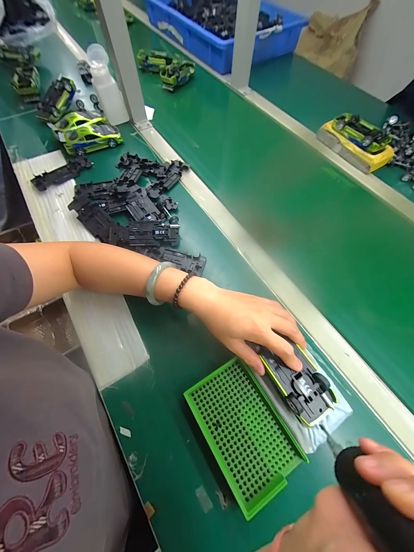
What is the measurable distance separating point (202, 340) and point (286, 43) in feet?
3.232

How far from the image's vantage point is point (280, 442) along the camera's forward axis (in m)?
0.244

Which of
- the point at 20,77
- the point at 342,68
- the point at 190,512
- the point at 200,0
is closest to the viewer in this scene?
the point at 190,512

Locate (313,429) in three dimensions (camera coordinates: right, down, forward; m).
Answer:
(0.127, 0.183, 0.235)

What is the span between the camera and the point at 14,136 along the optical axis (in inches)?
25.40

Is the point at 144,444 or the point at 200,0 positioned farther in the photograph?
the point at 200,0

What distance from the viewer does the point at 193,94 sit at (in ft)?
2.051

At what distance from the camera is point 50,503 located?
144 millimetres

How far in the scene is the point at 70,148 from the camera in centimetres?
44.9

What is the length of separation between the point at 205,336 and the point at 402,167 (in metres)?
0.591

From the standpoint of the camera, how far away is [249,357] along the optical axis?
0.807 ft

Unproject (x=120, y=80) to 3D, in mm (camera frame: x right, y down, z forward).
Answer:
(-217, -492, 495)

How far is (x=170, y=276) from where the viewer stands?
264 mm

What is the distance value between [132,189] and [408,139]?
673 mm

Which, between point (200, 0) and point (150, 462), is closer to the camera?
point (150, 462)

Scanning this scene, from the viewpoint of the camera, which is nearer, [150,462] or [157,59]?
[150,462]

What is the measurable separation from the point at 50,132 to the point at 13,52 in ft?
1.363

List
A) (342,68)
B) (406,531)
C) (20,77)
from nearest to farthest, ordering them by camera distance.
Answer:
(406,531) < (20,77) < (342,68)

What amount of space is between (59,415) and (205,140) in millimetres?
913

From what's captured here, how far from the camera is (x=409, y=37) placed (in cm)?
104.4

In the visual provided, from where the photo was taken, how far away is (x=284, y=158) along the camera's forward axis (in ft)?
2.025

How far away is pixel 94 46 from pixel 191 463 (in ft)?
2.679

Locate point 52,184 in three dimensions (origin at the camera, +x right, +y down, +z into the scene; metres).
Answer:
(-0.330, -0.196, 0.420)
